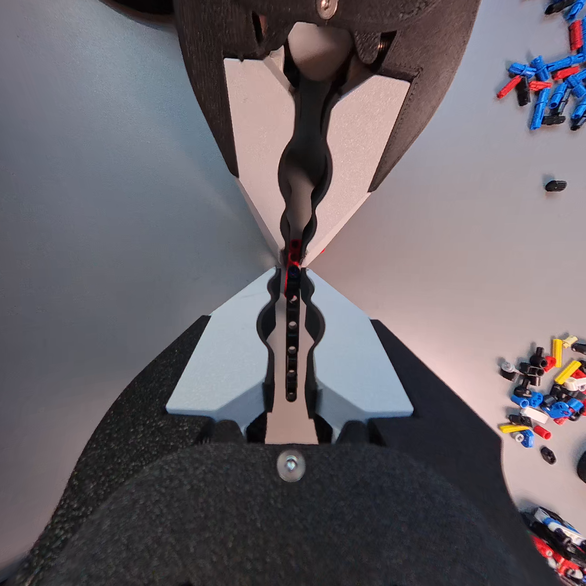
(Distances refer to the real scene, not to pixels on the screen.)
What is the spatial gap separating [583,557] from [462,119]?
34.6 cm

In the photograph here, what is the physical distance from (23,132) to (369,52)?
0.624 ft

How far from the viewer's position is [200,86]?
0.088m

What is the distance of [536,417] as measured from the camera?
20.5 centimetres

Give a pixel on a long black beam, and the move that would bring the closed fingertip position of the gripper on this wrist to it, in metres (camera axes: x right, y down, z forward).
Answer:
(291, 342), offset (-0.001, 0.045, -0.003)

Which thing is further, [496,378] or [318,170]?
[496,378]

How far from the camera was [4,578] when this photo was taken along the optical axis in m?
0.181

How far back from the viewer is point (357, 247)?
172 mm

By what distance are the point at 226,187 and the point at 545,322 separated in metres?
0.262

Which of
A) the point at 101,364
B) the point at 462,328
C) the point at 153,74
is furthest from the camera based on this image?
the point at 462,328

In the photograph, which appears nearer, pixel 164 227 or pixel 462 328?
pixel 164 227

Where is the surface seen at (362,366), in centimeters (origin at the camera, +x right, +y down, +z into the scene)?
(2.1, 2.3, 7.5)

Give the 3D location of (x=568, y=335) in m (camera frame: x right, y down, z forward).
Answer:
(0.224, 0.035, 0.200)

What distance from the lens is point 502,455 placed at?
21.2 cm

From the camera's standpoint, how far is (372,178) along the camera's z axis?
10.9cm

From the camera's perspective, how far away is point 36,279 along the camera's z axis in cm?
15.4

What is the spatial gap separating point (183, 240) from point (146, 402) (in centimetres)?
11.8

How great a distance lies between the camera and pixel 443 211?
17.4 cm

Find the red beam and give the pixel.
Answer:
(294, 249)
